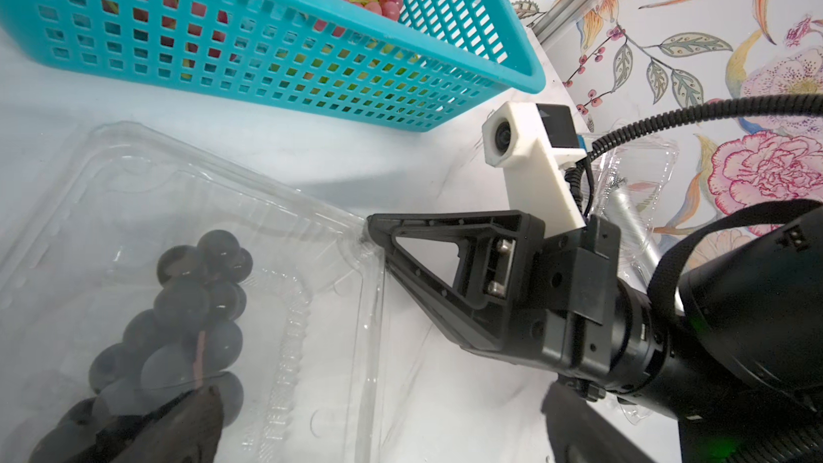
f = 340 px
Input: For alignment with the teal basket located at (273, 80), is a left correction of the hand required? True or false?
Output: true
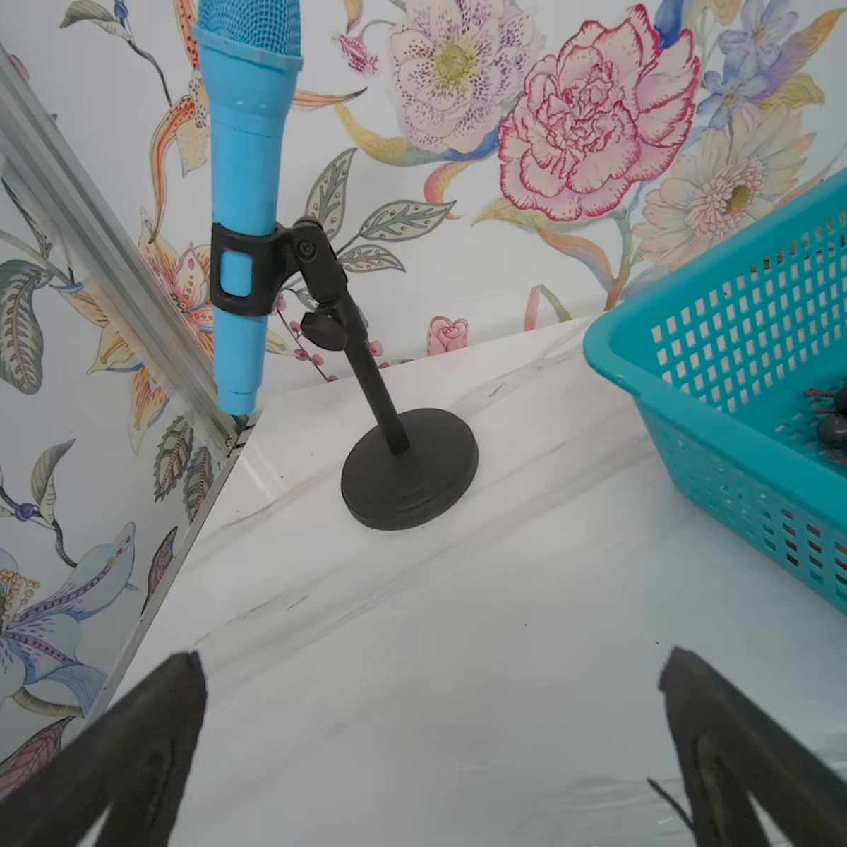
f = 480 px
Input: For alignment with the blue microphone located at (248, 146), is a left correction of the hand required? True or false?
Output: true
